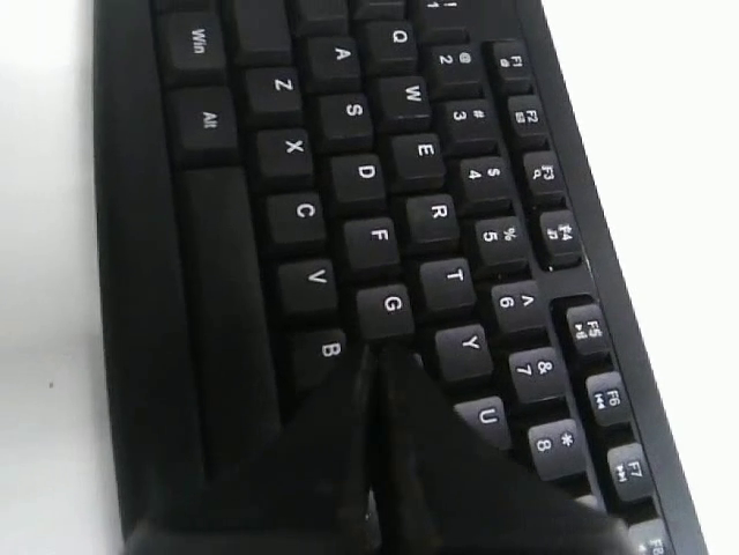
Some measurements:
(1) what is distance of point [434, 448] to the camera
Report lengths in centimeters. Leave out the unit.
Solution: 8
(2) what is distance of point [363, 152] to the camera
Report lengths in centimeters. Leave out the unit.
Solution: 17
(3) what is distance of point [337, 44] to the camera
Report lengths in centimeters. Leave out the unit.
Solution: 17
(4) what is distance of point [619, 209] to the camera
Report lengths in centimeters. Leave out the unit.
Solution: 20
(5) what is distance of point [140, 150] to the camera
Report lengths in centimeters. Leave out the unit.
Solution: 15
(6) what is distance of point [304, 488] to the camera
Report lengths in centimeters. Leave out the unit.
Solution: 6
